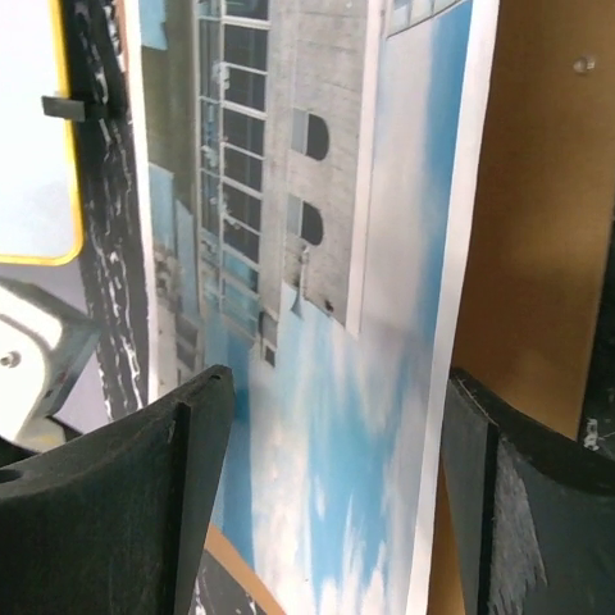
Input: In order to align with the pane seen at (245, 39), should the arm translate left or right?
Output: My answer: left.
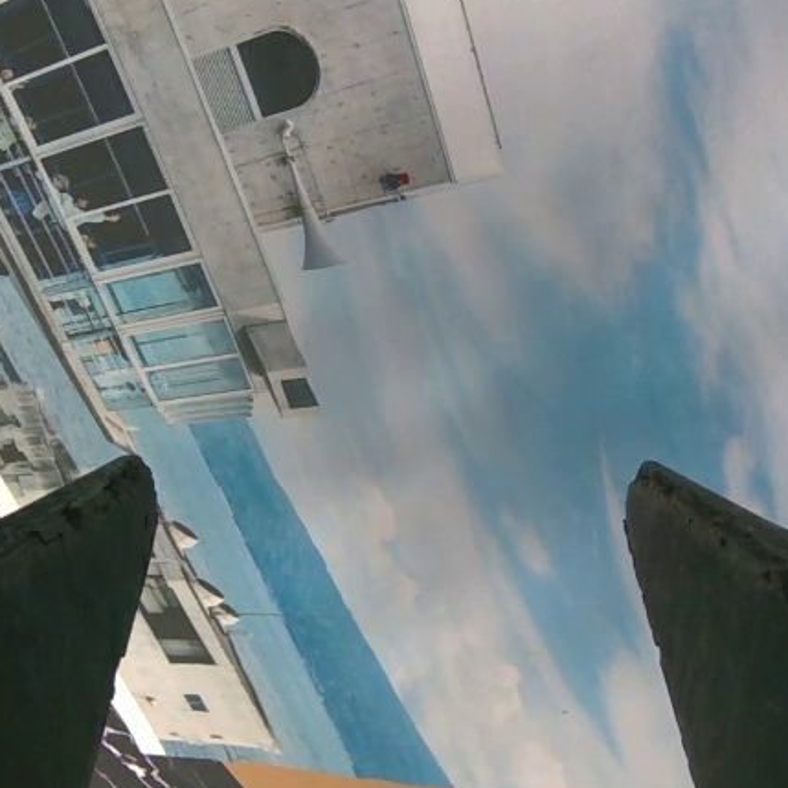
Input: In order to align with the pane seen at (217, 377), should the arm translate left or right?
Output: My answer: left.
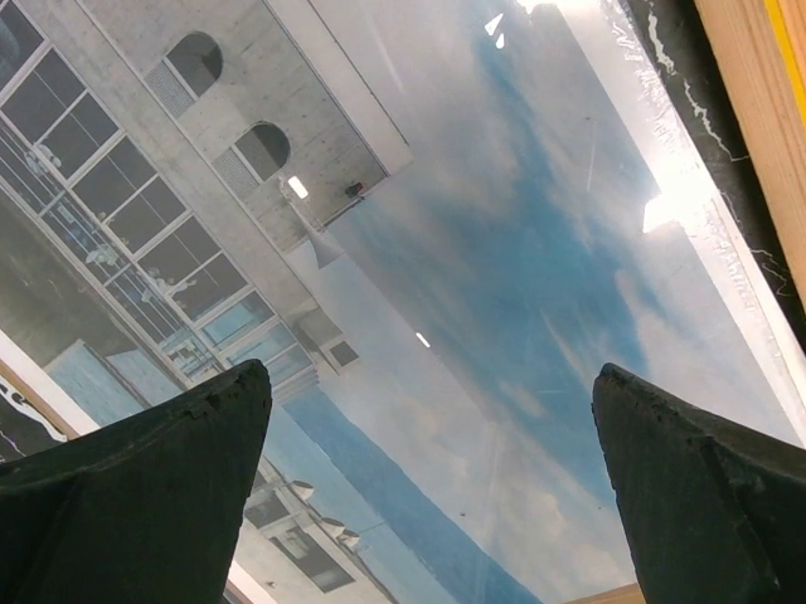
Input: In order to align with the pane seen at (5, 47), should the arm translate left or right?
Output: My answer: left.
